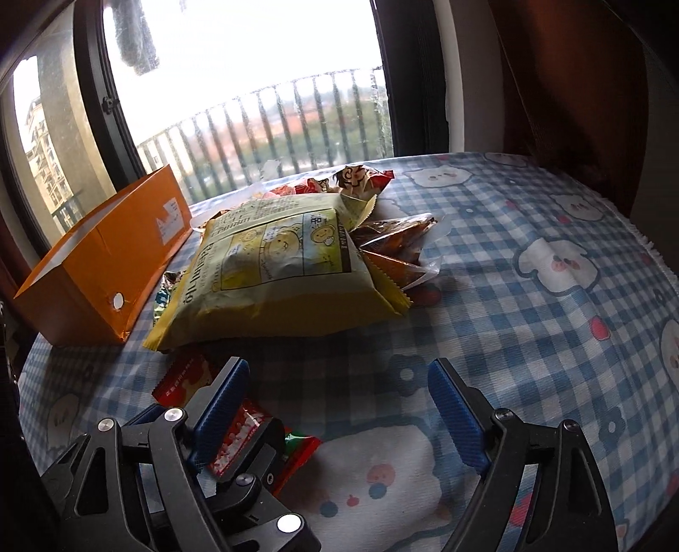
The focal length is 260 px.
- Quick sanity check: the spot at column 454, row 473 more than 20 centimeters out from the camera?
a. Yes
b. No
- b
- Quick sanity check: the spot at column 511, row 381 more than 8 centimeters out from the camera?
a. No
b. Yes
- b
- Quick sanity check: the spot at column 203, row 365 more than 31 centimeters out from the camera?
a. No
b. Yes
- a
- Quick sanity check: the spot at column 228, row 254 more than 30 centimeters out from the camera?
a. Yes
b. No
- b
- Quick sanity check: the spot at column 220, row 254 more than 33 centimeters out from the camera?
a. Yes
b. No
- b
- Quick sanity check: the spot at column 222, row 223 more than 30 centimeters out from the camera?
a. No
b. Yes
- a
